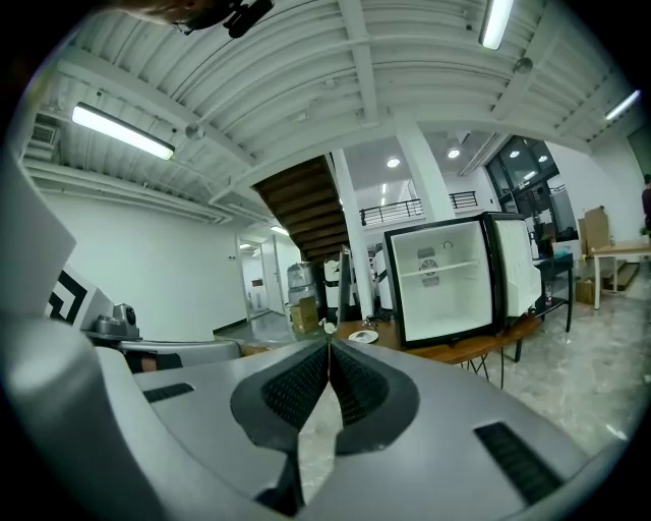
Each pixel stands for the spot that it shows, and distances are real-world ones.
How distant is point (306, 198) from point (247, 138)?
6.025ft

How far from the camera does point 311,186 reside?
321.9 cm

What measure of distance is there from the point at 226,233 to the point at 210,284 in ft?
5.44

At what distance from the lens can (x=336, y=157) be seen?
240.3cm

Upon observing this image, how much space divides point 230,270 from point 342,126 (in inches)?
182.94

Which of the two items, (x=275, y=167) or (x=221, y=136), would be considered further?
(x=275, y=167)

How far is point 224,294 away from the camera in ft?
12.98

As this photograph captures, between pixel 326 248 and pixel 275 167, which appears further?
pixel 326 248

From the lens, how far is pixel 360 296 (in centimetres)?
219.7

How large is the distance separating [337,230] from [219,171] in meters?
3.19

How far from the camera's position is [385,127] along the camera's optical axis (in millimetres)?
1887

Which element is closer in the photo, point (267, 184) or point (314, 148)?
point (314, 148)

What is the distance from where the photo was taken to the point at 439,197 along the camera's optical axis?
5.117ft

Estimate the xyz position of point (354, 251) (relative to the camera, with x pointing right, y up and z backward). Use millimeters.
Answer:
(423, 184, -2240)

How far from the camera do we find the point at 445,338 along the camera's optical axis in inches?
26.10

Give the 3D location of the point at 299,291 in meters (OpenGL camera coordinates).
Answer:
(-0.625, -0.646, -3.560)

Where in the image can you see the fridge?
[448, 281]

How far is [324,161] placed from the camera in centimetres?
277.4
